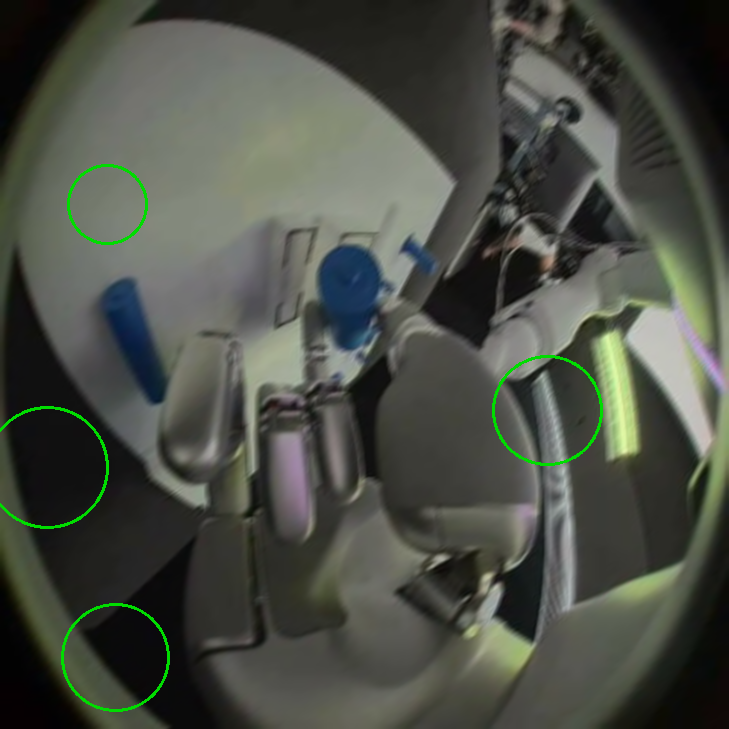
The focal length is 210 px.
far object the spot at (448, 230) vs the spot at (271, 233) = The spot at (448, 230)
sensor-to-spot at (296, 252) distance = 100 mm
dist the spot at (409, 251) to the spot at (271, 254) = 164 mm
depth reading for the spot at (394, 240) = 203 mm
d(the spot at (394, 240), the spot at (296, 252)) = 138 mm
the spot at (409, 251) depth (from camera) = 214 mm
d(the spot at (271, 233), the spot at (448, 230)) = 380 mm
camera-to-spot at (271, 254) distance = 101 mm
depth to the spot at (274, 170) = 72 mm
